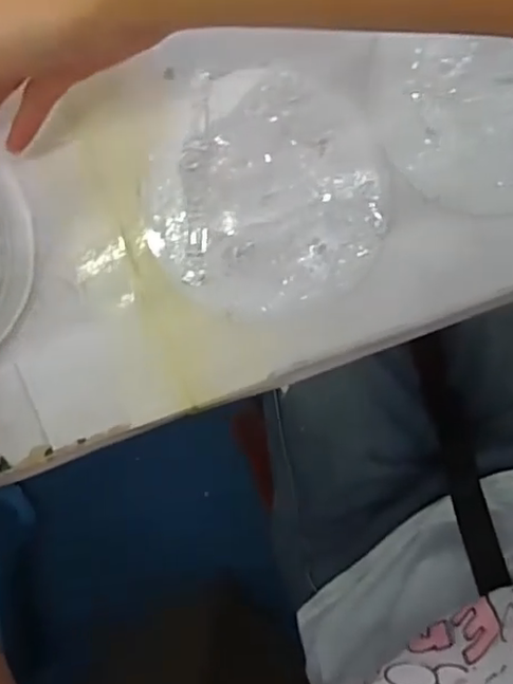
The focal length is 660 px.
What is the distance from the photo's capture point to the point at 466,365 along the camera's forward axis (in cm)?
60.6

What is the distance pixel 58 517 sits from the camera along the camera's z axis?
104.5cm

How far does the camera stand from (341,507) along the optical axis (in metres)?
0.555

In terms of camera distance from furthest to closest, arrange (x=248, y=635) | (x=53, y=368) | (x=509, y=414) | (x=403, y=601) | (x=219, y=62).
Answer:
(x=248, y=635)
(x=509, y=414)
(x=403, y=601)
(x=53, y=368)
(x=219, y=62)

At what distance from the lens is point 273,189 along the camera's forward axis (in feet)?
1.138

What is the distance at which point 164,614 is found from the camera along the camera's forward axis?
0.960 metres

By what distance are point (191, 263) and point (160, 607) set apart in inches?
29.43

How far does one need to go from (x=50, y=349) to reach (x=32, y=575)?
0.806 metres

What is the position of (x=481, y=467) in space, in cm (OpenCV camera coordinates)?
(19.5, 10.9, 57.2)

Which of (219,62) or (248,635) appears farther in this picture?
(248,635)

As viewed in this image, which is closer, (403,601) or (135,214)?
(135,214)

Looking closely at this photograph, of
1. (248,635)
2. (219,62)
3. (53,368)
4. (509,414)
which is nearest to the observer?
(219,62)

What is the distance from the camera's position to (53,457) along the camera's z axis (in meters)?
0.388

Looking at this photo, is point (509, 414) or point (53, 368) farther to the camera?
point (509, 414)

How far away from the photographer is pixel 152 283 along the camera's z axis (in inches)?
14.52

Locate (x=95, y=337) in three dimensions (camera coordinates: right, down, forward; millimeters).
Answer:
(-92, -2, 377)

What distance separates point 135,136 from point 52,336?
12.0cm

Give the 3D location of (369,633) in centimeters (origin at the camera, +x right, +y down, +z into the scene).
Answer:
(8.8, 22.8, 51.1)

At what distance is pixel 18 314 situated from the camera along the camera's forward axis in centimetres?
36.9

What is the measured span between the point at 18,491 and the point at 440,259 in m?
0.882

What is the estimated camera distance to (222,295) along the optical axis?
0.369 metres

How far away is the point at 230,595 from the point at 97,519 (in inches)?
9.35

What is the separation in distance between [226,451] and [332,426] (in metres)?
0.456
